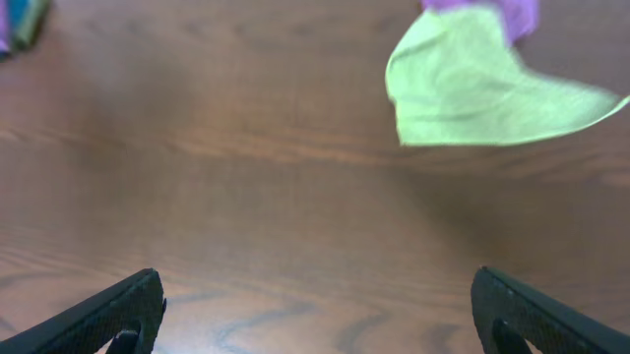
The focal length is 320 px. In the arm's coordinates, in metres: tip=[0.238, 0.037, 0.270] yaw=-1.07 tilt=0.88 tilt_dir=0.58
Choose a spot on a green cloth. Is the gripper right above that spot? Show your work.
Green cloth: pixel (472, 83)
Spot straight below the gripper: (335, 318)
Error right in the image ≈ 0.191 m
Error up in the image ≈ 0.289 m
Image right, in the arm's axes = (cos(yaw), sin(yaw)) = (cos(-1.07), sin(-1.07)) = (0.480, -0.877)
Image up, in the arm's axes = (-sin(yaw), cos(yaw)) = (0.877, 0.480)
Move = error right × image right + error up × image up = 0.191 × (0.480, -0.877) + 0.289 × (0.877, 0.480) = (0.345, -0.029) m
Target = tip + move = (0.238, 0.037) + (0.345, -0.029) = (0.583, 0.008) m
Length of the move = √(0.345² + (-0.029)²) = 0.346 m
Lined up (within 0.02 m)? 0.346 ≥ 0.02, so no
